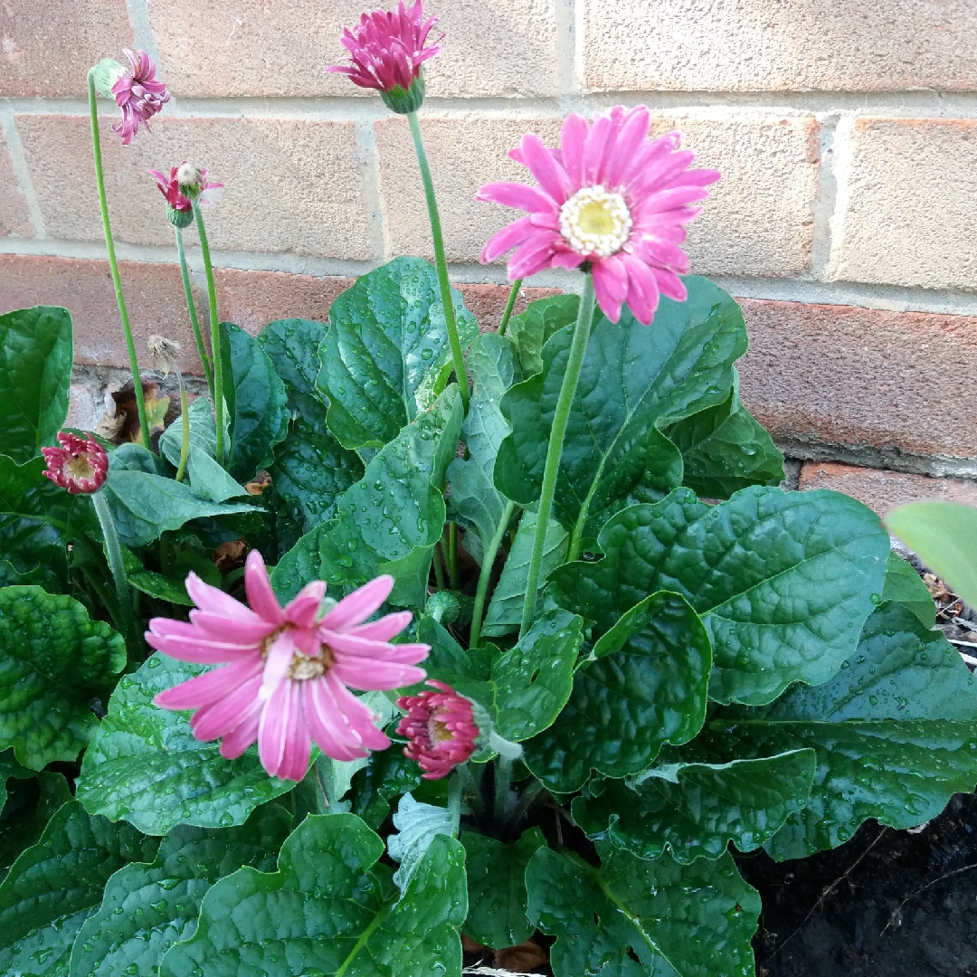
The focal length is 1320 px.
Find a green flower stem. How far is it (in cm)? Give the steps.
Position in the image: (114, 264)
Endpoints: (88, 73), (147, 449)
Span in pixels = sqrt((147 - 88)^2 + (449 - 73)^2) = 381 px
Physical span: about 18.9 cm
Depth = focal length * physical span / span in pixels = 1320 * 18.9 / 381 = 65.5 cm
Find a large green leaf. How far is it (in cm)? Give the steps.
Position in the image: (744, 581)
Endpoints: (554, 572), (879, 592)
Span in pixels = sqrt((879 - 554)^2 + (592 - 572)^2) = 326 px
Physical span: about 13.5 cm
Depth = focal length * physical span / span in pixels = 1320 * 13.5 / 326 = 54.7 cm
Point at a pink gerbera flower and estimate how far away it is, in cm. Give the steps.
Position in the image: (286, 669)
Endpoints: (149, 644), (423, 677)
Span in pixels = sqrt((423 - 149)^2 + (677 - 644)^2) = 276 px
Physical span: about 8.4 cm
Depth = focal length * physical span / span in pixels = 1320 * 8.4 / 276 = 40.2 cm
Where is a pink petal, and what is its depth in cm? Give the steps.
Position in the image: (209, 685)
Endpoints: (158, 706), (263, 662)
Span in pixels = sqrt((263 - 158)^2 + (706 - 662)^2) = 114 px
Physical span: about 3.5 cm
Depth = focal length * physical span / span in pixels = 1320 * 3.5 / 114 = 40.5 cm
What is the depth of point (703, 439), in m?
0.664
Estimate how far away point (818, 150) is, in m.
0.699
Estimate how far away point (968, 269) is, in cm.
70.0
